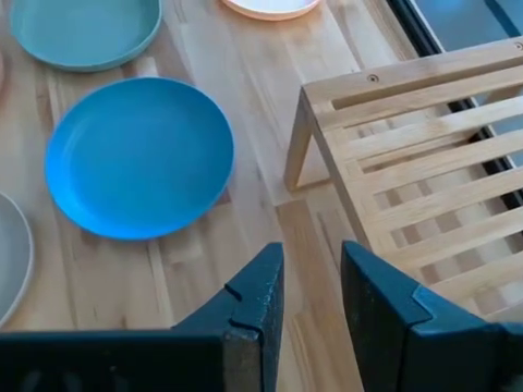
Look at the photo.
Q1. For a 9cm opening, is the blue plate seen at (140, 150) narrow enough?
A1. No.

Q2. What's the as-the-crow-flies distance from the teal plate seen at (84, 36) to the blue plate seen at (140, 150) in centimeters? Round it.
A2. Around 20cm.

